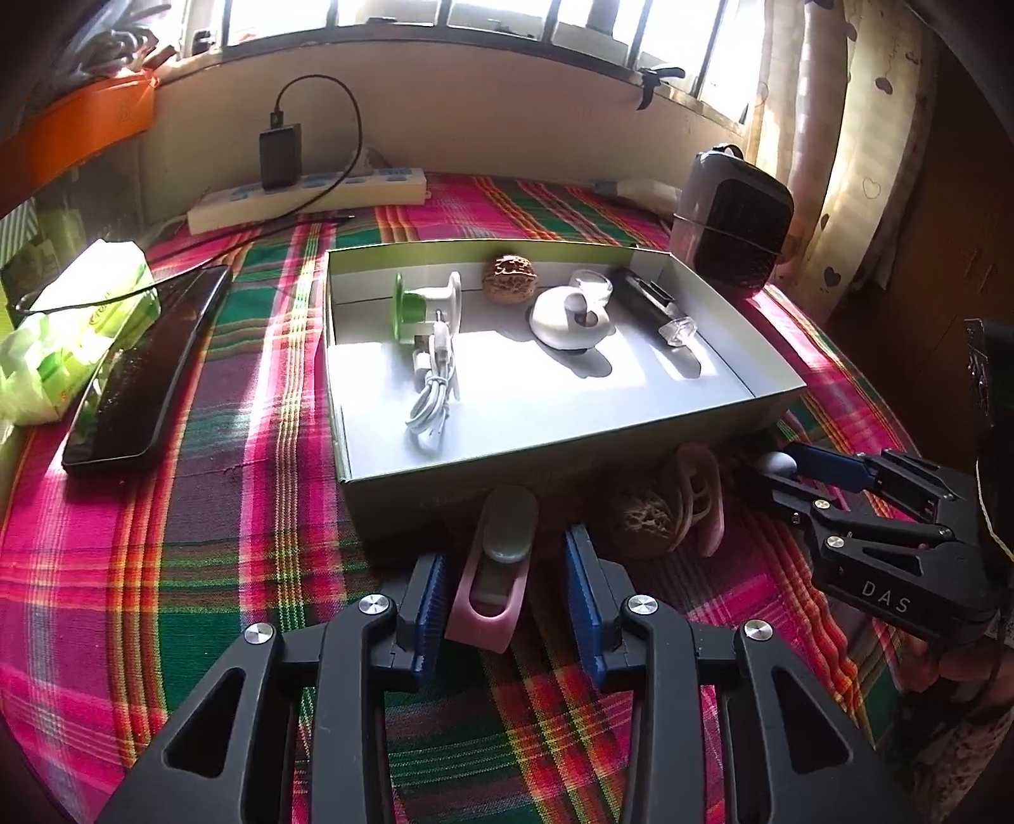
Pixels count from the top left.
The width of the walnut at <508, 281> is 1.2 inches.
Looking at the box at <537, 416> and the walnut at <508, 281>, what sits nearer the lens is the box.
